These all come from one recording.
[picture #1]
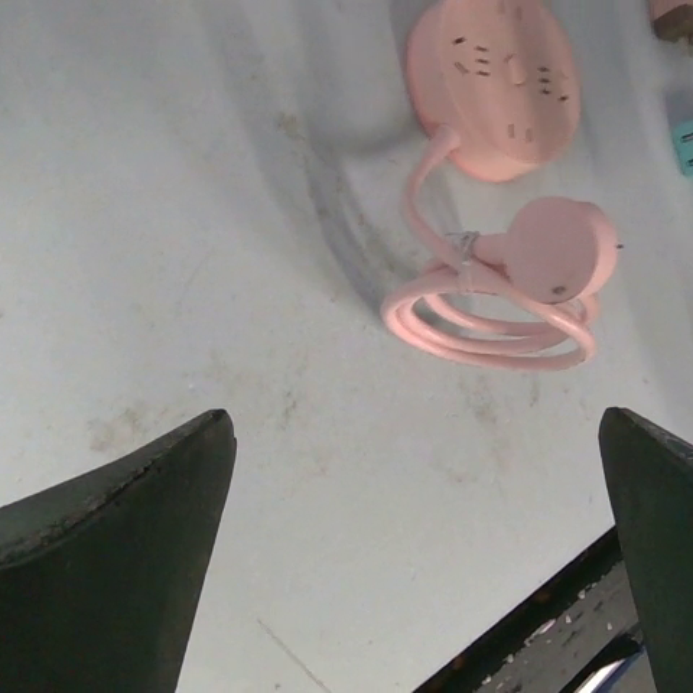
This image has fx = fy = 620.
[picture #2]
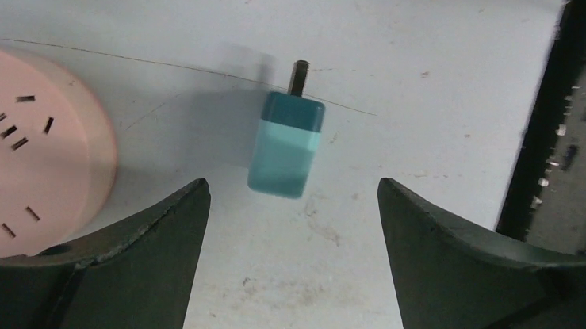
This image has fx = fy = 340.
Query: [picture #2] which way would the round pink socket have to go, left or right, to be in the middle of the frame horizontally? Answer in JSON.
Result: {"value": "right"}
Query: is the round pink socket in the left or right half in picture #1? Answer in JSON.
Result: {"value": "right"}
